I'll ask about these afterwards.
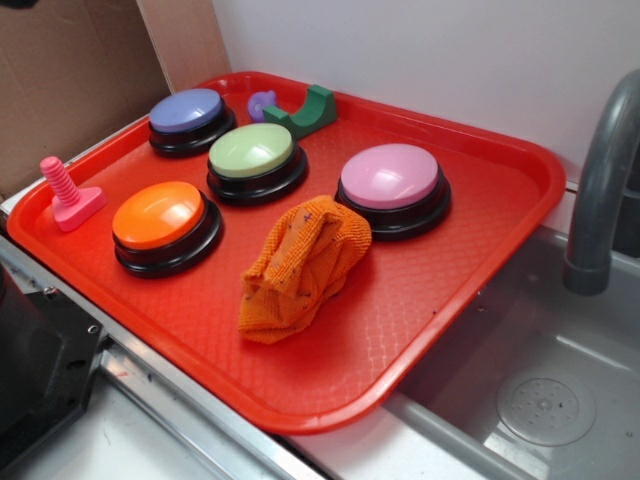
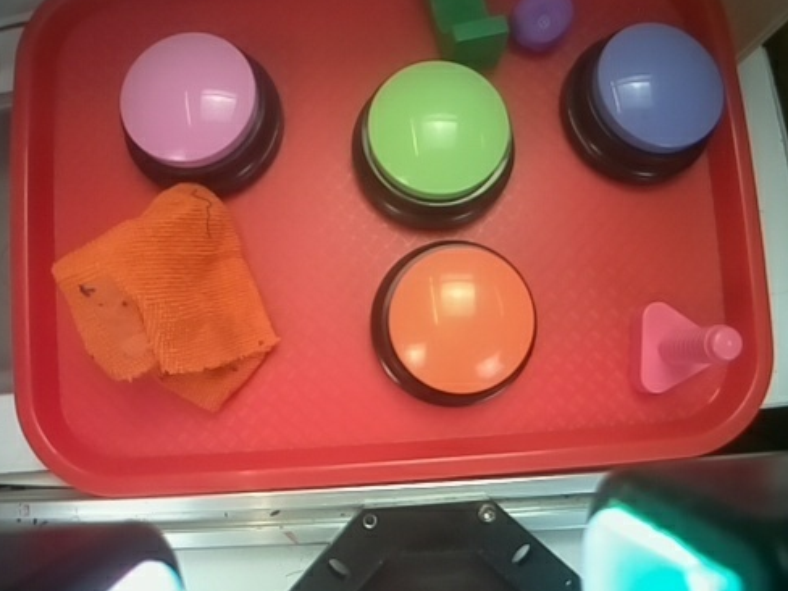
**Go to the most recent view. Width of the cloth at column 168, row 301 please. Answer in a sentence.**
Measured across, the cloth at column 168, row 301 comes to 88mm.

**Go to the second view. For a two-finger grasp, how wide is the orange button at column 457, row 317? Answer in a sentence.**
The orange button at column 457, row 317 is roughly 80mm across.

